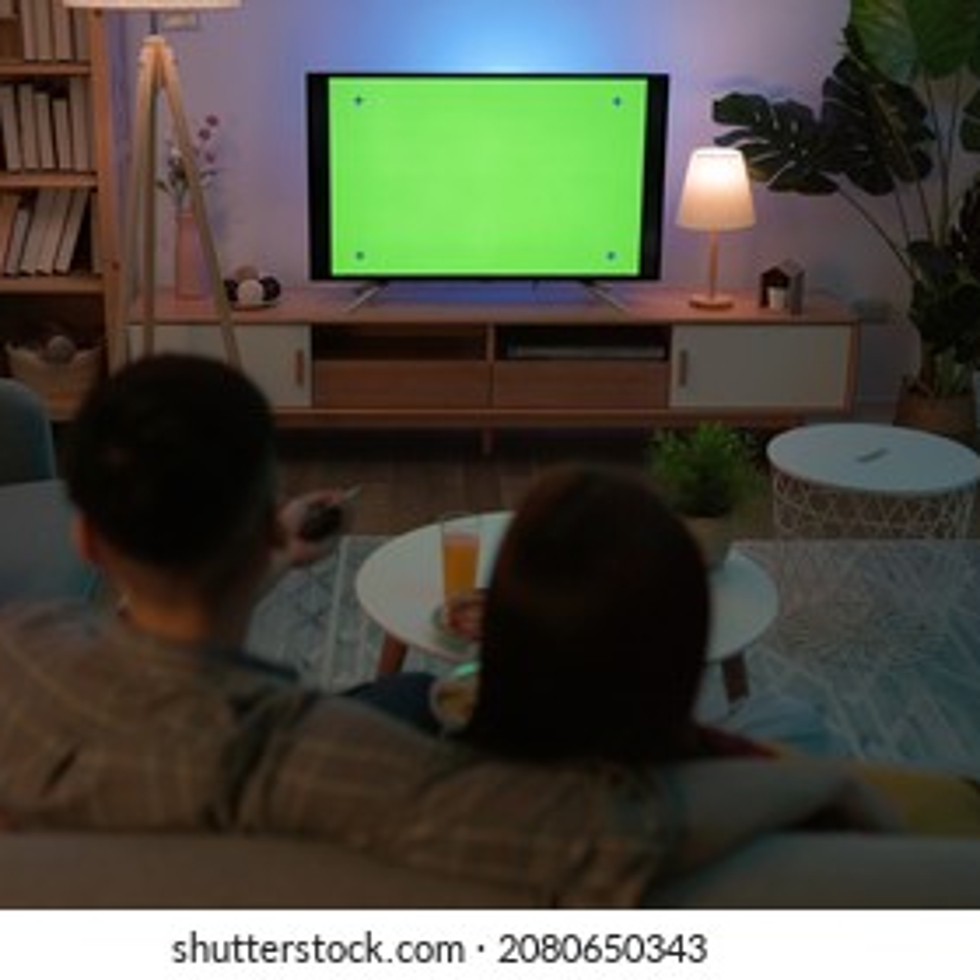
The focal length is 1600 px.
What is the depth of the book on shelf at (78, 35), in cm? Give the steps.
Endpoints: (78, 10), (82, 61)
Real size ≈ 14.8 cm
Size in pixels = sqrt((82 - 78)^2 + (61 - 10)^2) = 51 px
Distance = focal length * real size / size in pixels = 1600 * 14.8 / 51 = 464.3 cm
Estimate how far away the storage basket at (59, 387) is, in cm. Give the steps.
Endpoints: (9, 367), (101, 367)
Real size ≈ 27.8 cm
Size in pixels = 101 - 9 = 92 px
Distance = focal length * real size / size in pixels = 1600 * 27.8 / 92 = 483.5 cm
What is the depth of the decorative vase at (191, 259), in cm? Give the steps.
Endpoints: (190, 207), (190, 300)
Real size ≈ 28.4 cm
Size in pixels = 300 - 207 = 93 px
Distance = focal length * real size / size in pixels = 1600 * 28.4 / 93 = 488.6 cm
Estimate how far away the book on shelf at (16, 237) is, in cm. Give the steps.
Endpoints: (28, 199), (10, 275)
Real size ≈ 23.6 cm
Size in pixels = sqrt((28 - 10)^2 + (275 - 199)^2) = 78 px
Distance = focal length * real size / size in pixels = 1600 * 23.6 / 78 = 484.1 cm
